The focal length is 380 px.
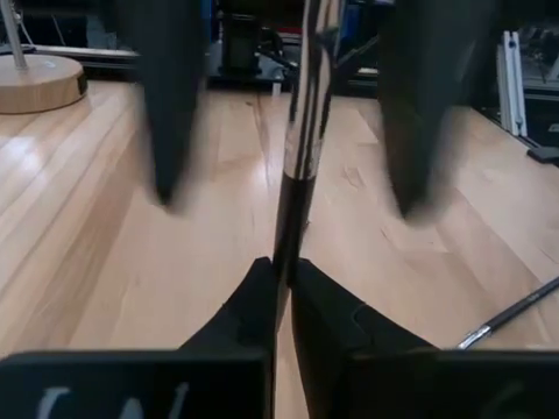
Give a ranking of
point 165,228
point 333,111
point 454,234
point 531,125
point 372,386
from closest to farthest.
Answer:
point 372,386 < point 165,228 < point 454,234 < point 333,111 < point 531,125

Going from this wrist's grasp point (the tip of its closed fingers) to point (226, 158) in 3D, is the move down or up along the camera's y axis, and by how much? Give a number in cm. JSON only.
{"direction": "up", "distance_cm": 7.0}

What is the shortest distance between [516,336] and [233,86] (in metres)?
0.454

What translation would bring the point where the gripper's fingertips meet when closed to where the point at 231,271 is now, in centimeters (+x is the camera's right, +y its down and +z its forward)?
(-3.3, 2.0, 13.2)

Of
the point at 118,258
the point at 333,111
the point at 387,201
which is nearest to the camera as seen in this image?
the point at 118,258

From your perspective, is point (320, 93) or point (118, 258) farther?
point (118, 258)

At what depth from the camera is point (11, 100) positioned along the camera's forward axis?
15.41 inches

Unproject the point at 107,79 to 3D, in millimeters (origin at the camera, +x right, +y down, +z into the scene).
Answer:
(-247, -186, 522)

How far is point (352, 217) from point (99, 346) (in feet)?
0.676

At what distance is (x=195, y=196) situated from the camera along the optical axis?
30.9 centimetres

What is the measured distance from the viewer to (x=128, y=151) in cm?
35.9

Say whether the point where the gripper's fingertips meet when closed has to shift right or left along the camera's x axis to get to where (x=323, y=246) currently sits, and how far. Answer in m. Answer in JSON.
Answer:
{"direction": "right", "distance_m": 0.029}

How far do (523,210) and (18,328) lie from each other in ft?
1.311

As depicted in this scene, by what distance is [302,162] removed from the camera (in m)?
0.082

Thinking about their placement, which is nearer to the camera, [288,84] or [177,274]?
[177,274]

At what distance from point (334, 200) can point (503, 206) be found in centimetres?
15.7

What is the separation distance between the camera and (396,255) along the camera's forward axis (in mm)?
278

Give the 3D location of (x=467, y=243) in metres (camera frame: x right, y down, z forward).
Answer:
(0.144, 0.027, 0.301)

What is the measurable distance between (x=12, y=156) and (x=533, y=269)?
0.440 meters

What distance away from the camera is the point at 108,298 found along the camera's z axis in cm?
21.1

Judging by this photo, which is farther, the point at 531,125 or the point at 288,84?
the point at 531,125

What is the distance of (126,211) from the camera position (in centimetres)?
28.1

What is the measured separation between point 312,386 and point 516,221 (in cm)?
32.4

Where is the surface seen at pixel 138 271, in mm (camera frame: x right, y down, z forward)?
(-89, 39, 231)

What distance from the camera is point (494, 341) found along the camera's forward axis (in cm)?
22.4

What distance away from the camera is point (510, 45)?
1.764ft

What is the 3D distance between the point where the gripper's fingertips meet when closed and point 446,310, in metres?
0.169
